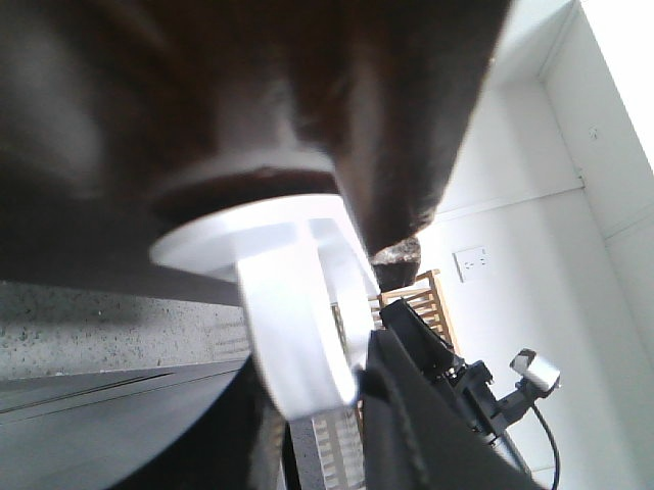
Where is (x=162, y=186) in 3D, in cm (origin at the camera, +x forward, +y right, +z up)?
(6.4, -2.1, 0.5)

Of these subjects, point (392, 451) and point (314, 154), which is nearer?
point (314, 154)

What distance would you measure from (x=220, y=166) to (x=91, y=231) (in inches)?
0.97

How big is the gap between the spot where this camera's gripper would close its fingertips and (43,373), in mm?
211

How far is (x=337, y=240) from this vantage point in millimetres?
86

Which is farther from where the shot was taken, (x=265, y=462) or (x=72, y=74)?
(x=265, y=462)

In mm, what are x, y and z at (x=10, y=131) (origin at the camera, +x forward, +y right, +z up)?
(49, -31, 9)

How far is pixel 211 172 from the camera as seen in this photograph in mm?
63

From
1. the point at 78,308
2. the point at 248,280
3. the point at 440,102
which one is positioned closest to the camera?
the point at 440,102

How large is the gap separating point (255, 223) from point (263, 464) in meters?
0.046

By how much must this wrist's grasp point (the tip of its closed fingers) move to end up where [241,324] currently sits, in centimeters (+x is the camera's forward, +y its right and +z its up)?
(46.7, -9.9, -8.2)

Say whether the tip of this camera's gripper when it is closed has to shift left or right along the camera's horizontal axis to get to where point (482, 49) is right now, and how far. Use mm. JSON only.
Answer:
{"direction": "right", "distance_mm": 17}

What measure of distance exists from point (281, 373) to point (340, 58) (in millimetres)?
51

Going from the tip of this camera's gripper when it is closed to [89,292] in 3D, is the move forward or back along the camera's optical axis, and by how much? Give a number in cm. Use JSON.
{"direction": "forward", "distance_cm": 19.7}

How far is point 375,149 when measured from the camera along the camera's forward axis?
6.8cm

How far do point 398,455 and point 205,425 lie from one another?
33 millimetres

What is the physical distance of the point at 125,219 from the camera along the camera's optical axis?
0.234 feet

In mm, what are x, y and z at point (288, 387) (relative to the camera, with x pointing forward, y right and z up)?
(80, -6, -26)

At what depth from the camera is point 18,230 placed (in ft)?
0.227

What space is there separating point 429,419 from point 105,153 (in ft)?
0.196

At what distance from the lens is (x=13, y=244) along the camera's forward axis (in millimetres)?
73

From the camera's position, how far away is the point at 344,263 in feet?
0.334

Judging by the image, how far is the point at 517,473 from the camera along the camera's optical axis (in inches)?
2.60

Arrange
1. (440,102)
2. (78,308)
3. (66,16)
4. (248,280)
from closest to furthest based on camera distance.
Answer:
(66,16) → (440,102) → (248,280) → (78,308)

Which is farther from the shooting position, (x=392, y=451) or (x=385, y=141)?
(x=392, y=451)

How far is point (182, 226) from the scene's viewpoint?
0.074 m

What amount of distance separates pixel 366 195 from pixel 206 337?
425 millimetres
